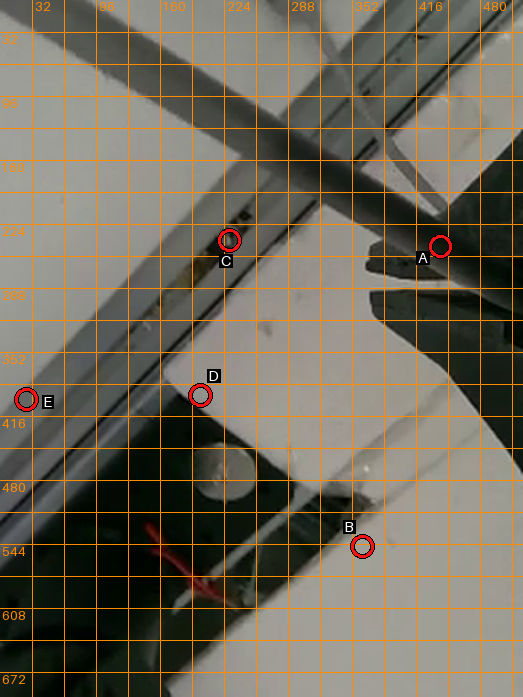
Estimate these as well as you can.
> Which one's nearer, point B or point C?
For point B versus point C, closer to the camera is point C.
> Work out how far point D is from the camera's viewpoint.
From where the picture was taken, point D is about 0.353m away.
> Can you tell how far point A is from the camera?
Point A has a depth from the camera of 0.101m.
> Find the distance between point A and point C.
Straight-line distance, point A to point C: 0.224m.
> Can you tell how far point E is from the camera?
Point E sits 0.366m from the camera.
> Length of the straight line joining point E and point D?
The estimated distance from point D to point E is 0.077m.
